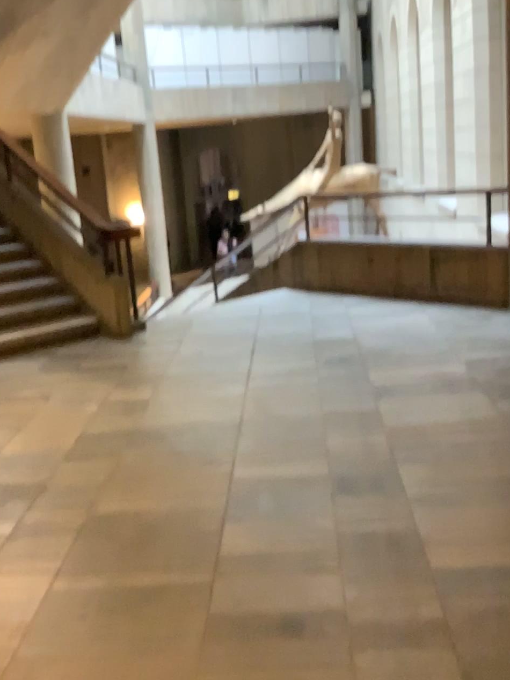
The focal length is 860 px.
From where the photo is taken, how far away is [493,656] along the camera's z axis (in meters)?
2.57

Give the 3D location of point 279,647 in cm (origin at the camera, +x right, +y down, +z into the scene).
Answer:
(8, 95, 269)

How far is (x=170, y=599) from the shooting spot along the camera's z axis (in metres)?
3.01

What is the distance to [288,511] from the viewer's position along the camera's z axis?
3.66m

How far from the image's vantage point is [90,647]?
8.98 ft

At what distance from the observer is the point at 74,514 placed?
3.76 metres

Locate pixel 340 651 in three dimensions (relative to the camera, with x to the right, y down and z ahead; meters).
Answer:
(0.26, 0.95, 2.65)

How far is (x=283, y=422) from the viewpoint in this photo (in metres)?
4.84

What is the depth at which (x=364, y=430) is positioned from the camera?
4.61 metres

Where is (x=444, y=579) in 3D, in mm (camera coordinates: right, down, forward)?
(653, 825, 3018)

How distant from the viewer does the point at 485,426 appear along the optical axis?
4.49 meters

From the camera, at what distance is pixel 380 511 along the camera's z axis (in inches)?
142
